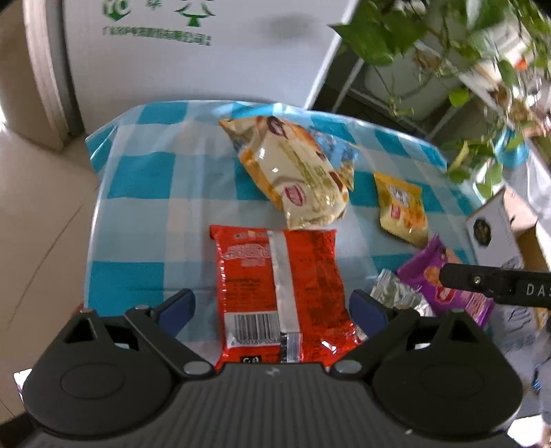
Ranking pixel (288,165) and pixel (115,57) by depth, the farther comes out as pixel (115,57).
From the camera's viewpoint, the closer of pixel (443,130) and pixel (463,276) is pixel (463,276).
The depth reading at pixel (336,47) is 24.4 centimeters.
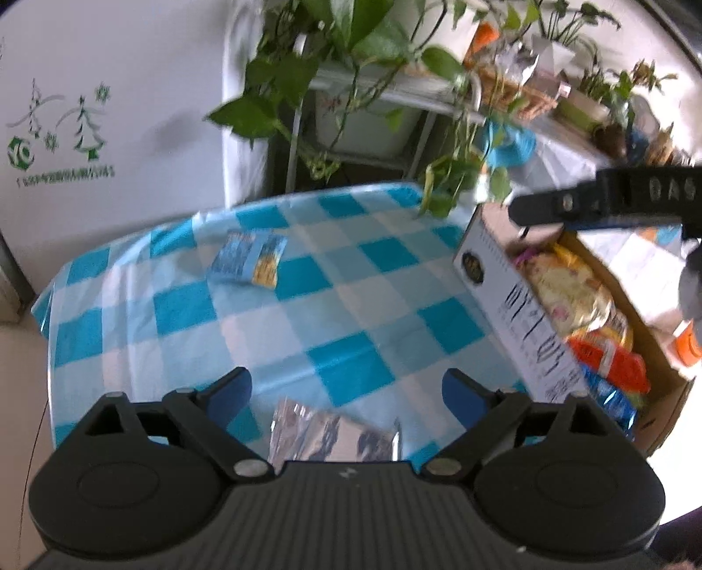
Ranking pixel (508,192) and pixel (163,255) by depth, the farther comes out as pixel (508,192).
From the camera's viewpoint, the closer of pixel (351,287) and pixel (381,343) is pixel (381,343).
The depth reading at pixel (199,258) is 31.2 centimeters.
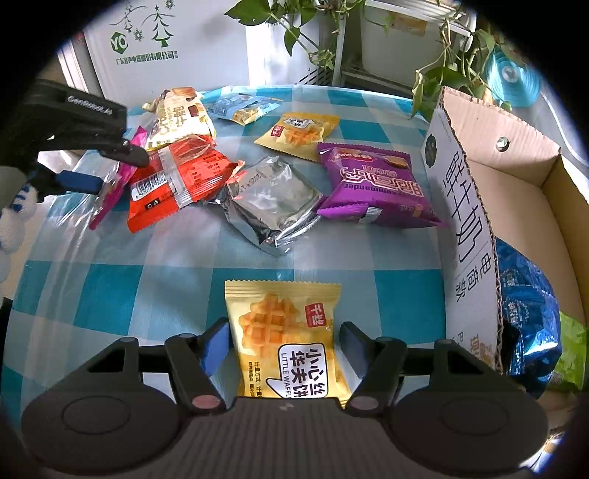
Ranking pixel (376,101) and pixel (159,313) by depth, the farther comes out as pixel (376,101).
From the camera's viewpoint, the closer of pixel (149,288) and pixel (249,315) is pixel (249,315).
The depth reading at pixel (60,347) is 14.5 centimeters.
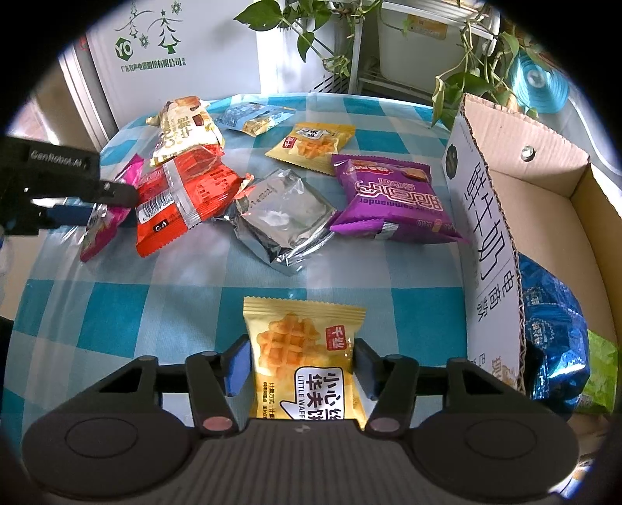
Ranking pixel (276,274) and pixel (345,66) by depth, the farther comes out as pixel (345,66).
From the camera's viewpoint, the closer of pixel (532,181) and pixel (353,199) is pixel (353,199).
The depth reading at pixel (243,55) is 32.8 centimeters.
